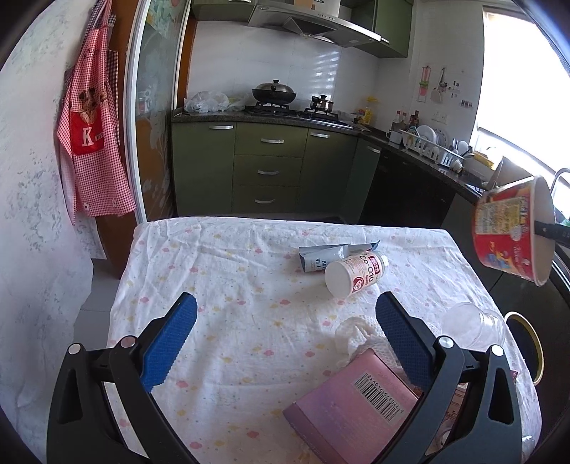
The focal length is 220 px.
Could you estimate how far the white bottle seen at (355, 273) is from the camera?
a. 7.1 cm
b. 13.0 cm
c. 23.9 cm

c

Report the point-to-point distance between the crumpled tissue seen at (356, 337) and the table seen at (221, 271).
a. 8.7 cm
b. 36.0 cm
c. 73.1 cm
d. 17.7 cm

d

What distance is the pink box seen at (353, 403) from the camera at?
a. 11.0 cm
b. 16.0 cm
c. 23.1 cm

a

